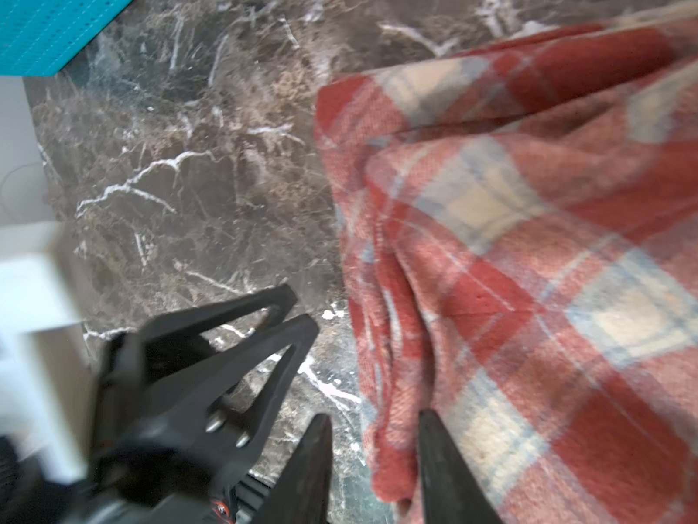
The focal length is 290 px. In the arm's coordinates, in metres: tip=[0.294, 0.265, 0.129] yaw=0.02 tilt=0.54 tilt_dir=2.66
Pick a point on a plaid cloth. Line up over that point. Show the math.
Plaid cloth: pixel (563, 321)
Spot straight below the gripper: (432, 337)
Error right in the image ≈ 0.058 m
Error up in the image ≈ 0.012 m
Image right, in the arm's axes = (cos(yaw), sin(yaw)) = (cos(0.02), sin(0.02)) = (1.000, 0.020)
Image up, in the arm's axes = (-sin(yaw), cos(yaw)) = (-0.020, 1.000)
Move = error right · image right + error up · image up = 0.058 · (1.000, 0.020) + 0.012 · (-0.020, 1.000) = (0.058, 0.013) m
Target = tip + move = (0.294, 0.265) + (0.058, 0.013) = (0.352, 0.278) m
Length of the move = √(0.058² + 0.013²) = 0.059 m
Lined up to begin with (within 0.02 m)? 0.059 ≥ 0.02, so no
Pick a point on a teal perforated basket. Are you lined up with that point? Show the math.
Teal perforated basket: pixel (34, 22)
Spot straight below the gripper: (432, 337)
Error right in the image ≈ -0.364 m
Error up in the image ≈ 0.206 m
Image right, in the arm's axes = (cos(yaw), sin(yaw)) = (cos(0.02), sin(0.02)) = (1.000, 0.020)
Image up, in the arm's axes = (-sin(yaw), cos(yaw)) = (-0.020, 1.000)
Move = error right · image right + error up · image up = -0.364 · (1.000, 0.020) + 0.206 · (-0.020, 1.000) = (-0.368, 0.199) m
Target = tip + move = (0.294, 0.265) + (-0.368, 0.199) = (-0.074, 0.464) m
Length of the move = √((-0.368)² + 0.199²) = 0.418 m
Lined up (within 0.02 m)? 0.418 ≥ 0.02, so no
